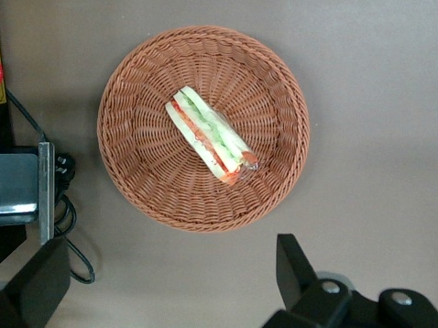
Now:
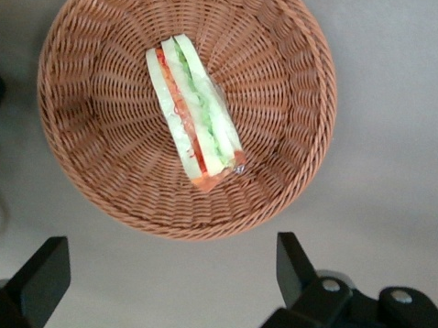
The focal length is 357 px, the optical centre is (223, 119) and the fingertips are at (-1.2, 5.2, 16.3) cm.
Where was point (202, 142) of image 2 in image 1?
[219, 153]
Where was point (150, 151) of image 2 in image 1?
[188, 173]
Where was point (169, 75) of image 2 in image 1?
[185, 116]
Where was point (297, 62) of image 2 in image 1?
[269, 79]
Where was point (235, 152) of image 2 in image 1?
[243, 152]
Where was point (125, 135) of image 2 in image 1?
[167, 167]
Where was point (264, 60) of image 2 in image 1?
[247, 84]
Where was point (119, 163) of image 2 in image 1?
[169, 189]
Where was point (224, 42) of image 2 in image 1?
[215, 82]
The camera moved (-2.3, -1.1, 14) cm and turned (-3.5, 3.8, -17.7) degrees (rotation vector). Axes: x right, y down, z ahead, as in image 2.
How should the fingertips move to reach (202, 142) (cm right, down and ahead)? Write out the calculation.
In image 1: (219, 153)
Lens distortion: small
Without the rotation = (219, 153) rotated by (3.5, -3.8, 17.7) degrees = (189, 125)
Disparity in y = 125 − 142 = -17 px
Pixels from centre = 125 − 119 = 6 px
Depth = (focal length × move down − pixels from centre × move ahead) ÷ disparity = (357 × (-1.1) − 6 × 14) ÷ (-17) = (-392.7 − 84) ÷ (-17) = -476.7 ÷ (-17) = 28.0 cm
Right of the camera = (x − centre x) × depth ÷ focal length = (202 − 223) × 28.0 ÷ 357 = -1.6 cm
Down from the camera = (y − centre y) × depth ÷ focal length = (142 − 119) × 28.0 ÷ 357 = 1.8 cm
From the fingertips = (right, down, depth) − fingertips = (-1.6, 1.8, 28.0) − (-1.2, 5.2, 16.3) = (-0.4, -3.4, 11.7) cm
Is that point where the fingertips would close? no
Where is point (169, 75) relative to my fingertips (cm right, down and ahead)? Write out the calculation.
In image 1: (185, 116)
Lens distortion: small
Without the rotation = (185, 116) rotated by (3.5, -3.8, 17.7) degrees = (167, 79)
Disparity in y = 79 − 75 = 4 px, too small to triangulate
Estimated depth ≈ 33.0 cm
Right of the camera = (x − centre x) × depth ÷ focal length = (169 − 223) × 33.0 ÷ 357 = -5.0 cm
Down from the camera = (y − centre y) × depth ÷ focal length = (75 − 119) × 33.0 ÷ 357 = -4.1 cm
From the fingertips = (right, down, depth) − fingertips = (-5.0, -4.1, 33.0) − (-1.2, 5.2, 16.3) = (-3.8, -9.3, 16.7) cm
Is that point where the fingertips would close? no
